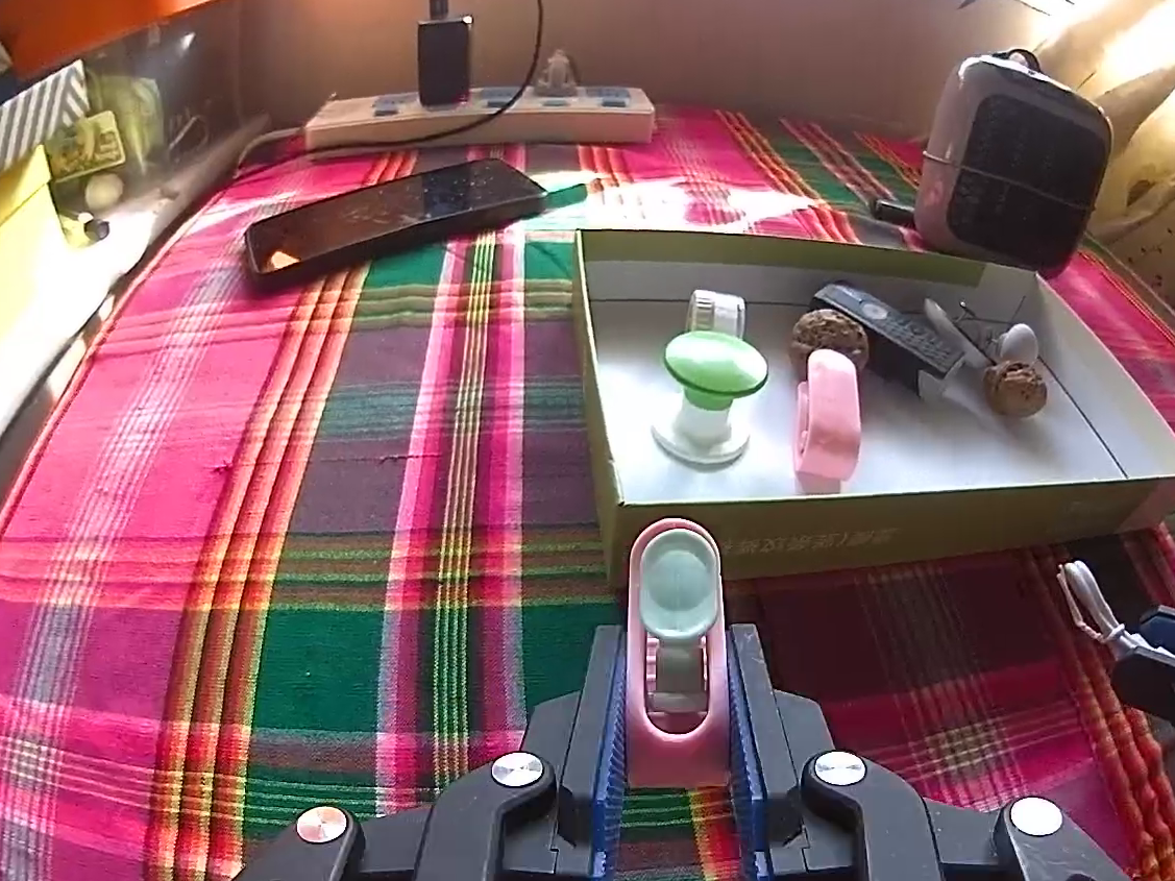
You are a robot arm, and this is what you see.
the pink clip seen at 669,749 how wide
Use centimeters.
1.7 cm

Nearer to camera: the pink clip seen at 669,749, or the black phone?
the pink clip

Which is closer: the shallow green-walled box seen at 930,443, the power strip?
the shallow green-walled box

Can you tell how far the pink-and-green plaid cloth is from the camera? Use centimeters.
16.8 cm

